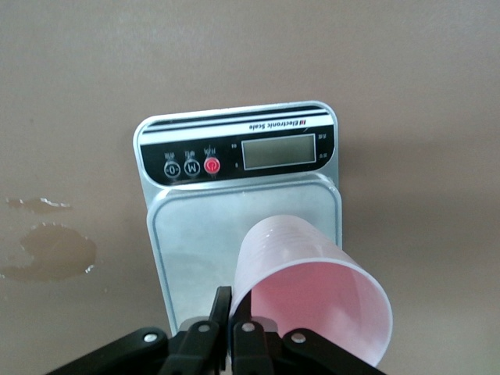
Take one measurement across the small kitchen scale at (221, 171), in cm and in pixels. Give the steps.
Real size: about 14.2 cm
Opposite edges: (148, 227), (338, 194)
Apparent size = sqrt((338 - 148)^2 + (227 - 194)^2) = 193 px
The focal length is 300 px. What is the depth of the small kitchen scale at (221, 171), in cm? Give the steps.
Depth = focal length * real size / apparent size = 300 * 14.2 / 193 = 22.1 cm
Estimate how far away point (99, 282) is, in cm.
26.6
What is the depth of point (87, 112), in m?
0.222
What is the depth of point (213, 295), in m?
0.240
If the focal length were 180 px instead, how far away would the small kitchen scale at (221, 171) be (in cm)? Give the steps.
Depth = focal length * real size / apparent size = 180 * 14.2 / 193 = 13.2 cm
